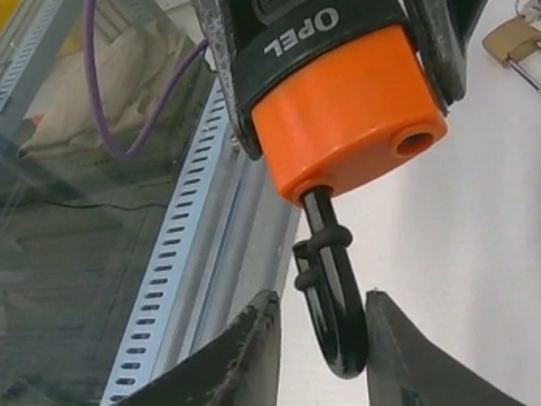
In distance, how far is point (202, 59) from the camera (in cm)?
60.7

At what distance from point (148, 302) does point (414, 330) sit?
1.169 feet

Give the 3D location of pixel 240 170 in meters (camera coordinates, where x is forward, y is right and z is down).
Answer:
(0.474, -0.022, -0.025)

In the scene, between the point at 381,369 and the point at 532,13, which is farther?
the point at 532,13

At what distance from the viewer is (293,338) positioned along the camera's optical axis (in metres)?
0.359

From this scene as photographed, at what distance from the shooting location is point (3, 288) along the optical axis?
0.590m

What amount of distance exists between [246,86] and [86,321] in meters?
0.393

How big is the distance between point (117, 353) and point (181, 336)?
54mm

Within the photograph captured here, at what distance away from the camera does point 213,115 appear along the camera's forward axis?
0.533 metres

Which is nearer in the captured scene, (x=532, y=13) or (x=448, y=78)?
(x=448, y=78)

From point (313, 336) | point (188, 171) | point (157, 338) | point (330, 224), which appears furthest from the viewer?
point (188, 171)

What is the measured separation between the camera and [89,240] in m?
0.567

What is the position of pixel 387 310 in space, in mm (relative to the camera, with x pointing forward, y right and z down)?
(124, 25, 22)

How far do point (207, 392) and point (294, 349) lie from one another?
27.7 cm

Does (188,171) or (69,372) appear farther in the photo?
(188,171)

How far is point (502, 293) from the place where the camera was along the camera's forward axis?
1.004 feet

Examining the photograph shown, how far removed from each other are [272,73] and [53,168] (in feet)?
1.896

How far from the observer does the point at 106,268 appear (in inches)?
20.72

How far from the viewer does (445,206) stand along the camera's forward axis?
0.355 m

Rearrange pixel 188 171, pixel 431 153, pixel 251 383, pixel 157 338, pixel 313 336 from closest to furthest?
pixel 251 383, pixel 313 336, pixel 431 153, pixel 157 338, pixel 188 171

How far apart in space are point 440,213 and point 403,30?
23.0cm

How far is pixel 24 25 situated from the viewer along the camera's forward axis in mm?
888

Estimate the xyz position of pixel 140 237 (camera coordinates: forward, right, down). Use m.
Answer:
(0.517, -0.107, 0.029)
